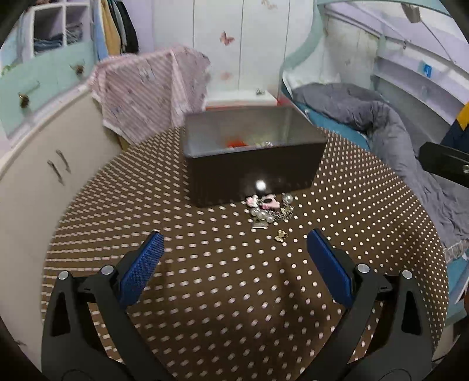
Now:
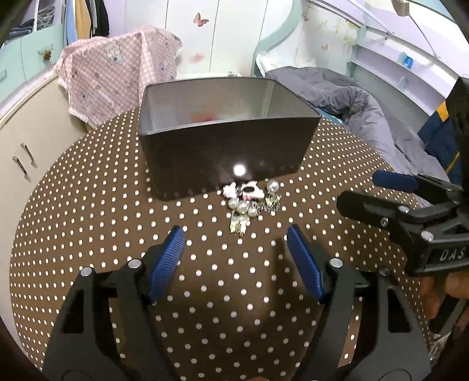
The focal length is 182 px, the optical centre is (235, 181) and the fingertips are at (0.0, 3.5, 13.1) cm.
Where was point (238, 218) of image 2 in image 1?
[258, 223]
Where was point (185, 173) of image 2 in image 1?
[217, 187]
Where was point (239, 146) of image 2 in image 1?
[261, 167]
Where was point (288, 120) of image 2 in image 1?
[301, 146]
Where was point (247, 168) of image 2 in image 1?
[268, 184]
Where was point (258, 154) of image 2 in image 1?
[277, 173]
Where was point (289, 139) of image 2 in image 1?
[302, 161]
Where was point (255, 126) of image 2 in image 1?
[275, 152]
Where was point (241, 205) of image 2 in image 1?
[261, 213]
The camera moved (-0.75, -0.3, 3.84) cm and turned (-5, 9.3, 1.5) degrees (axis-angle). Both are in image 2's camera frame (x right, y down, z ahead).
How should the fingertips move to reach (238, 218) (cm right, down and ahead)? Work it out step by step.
Match in image 1: (258, 223)
Lens distortion: too large to triangulate
Estimated depth ≈ 13.8 cm
Right of the camera = (x − centre x) × depth ÷ focal length = (238 − 235) × 13.8 ÷ 182 = 0.2 cm
Down from the camera = (y − centre y) × depth ÷ focal length = (218 − 181) × 13.8 ÷ 182 = 2.8 cm
Offset = (right, down, depth) − fingertips = (0.2, 2.8, 13.8) − (0.0, 3.5, 13.1) = (0.2, -0.7, 0.7) cm
Between the fingers? maybe
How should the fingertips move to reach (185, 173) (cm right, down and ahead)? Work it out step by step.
Match in image 1: (217, 187)
Lens distortion: small
Corrected for the turn = (217, 187) rotated by (5, -9.3, -1.5) degrees = (186, 172)
Parallax in x = 186 − 185 = 1 px, too small to triangulate
Estimated depth ≈ 12.6 cm
Right of the camera = (x − centre x) × depth ÷ focal length = (185 − 235) × 12.6 ÷ 182 = -3.5 cm
Down from the camera = (y − centre y) × depth ÷ focal length = (173 − 181) × 12.6 ÷ 182 = -0.6 cm
Offset = (right, down, depth) − fingertips = (-3.5, -0.6, 12.6) − (0.0, 3.5, 13.1) = (-3.5, -4.1, -0.5) cm
Between the fingers? no
